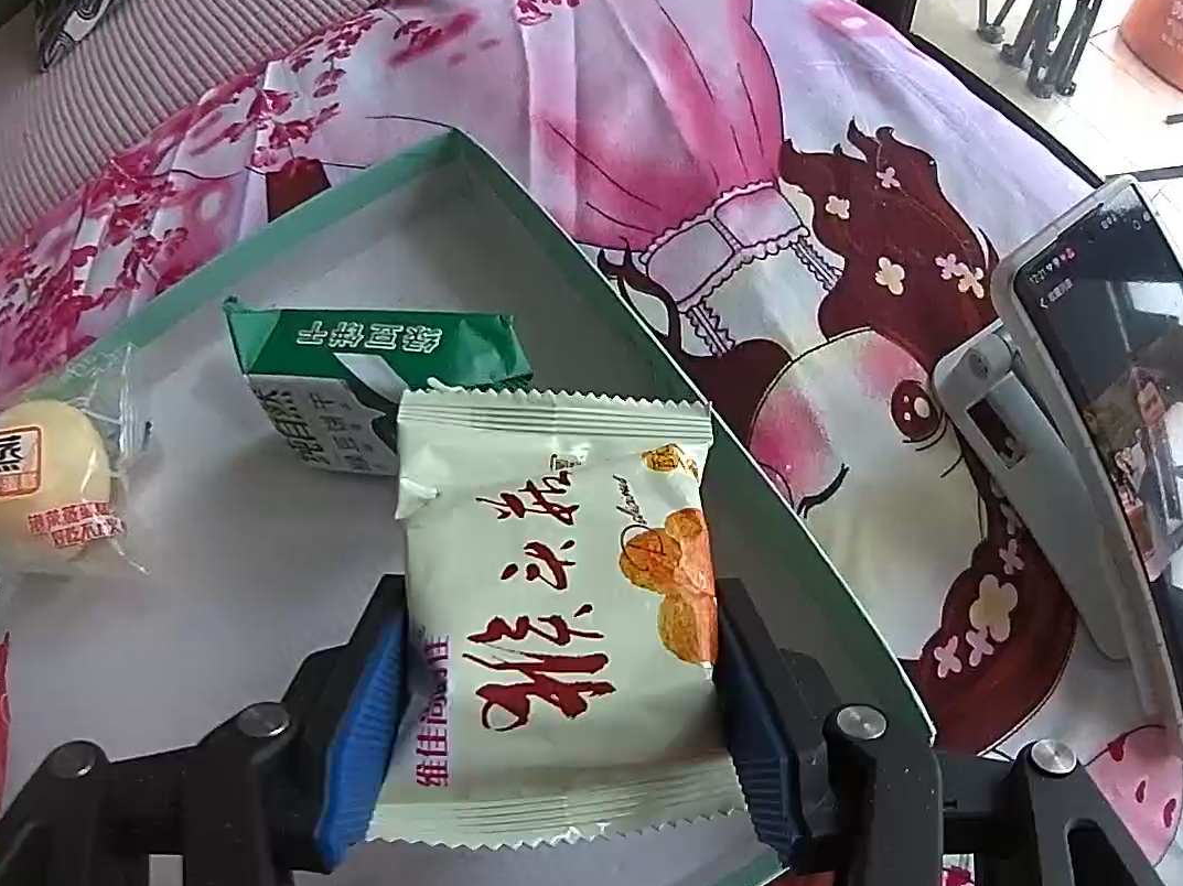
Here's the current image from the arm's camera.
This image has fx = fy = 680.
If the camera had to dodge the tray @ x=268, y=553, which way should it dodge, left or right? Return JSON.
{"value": "right"}
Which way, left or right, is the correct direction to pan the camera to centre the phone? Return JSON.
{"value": "right"}
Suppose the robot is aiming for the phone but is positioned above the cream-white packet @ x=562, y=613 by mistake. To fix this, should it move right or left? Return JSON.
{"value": "right"}
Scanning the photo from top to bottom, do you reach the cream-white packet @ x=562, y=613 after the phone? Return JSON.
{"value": "yes"}
